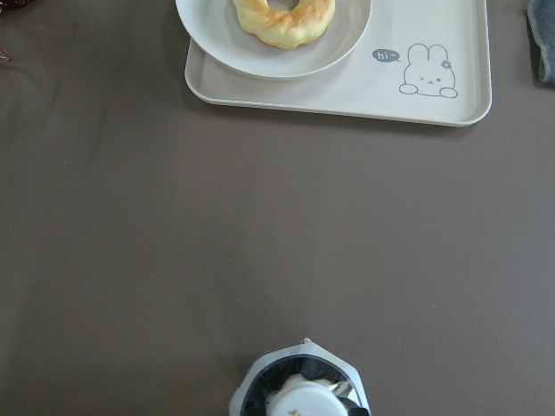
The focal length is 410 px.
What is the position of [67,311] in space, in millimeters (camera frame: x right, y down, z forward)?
(-182, 90, 359)

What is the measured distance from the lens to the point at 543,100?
42.3 centimetres

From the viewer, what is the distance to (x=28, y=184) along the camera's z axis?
39.2 centimetres

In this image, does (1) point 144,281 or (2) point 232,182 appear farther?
(2) point 232,182

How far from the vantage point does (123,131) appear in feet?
1.342

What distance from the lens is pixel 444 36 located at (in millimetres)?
443

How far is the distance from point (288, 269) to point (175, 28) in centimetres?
28.4

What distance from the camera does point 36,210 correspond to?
1.263ft

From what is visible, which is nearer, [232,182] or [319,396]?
[319,396]

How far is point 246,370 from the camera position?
346mm

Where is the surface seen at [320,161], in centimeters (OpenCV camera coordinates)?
(4.1, -4.5, 40.1)

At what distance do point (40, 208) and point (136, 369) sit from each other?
174 millimetres

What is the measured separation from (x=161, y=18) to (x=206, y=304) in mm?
307

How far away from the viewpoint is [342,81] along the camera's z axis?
0.425 meters

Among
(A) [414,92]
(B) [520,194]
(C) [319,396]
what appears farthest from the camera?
(A) [414,92]

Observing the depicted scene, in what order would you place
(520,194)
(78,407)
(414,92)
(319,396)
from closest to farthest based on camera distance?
(319,396) → (78,407) → (520,194) → (414,92)

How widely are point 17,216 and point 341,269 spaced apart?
11.90 inches

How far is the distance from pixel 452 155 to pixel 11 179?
1.392 feet

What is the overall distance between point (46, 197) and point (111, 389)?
0.608ft

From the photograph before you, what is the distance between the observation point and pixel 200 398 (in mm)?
340

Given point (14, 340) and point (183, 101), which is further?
point (183, 101)

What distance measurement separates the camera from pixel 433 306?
0.363m

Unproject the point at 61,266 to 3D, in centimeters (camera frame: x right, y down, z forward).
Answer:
(-19.4, 5.3, 37.0)
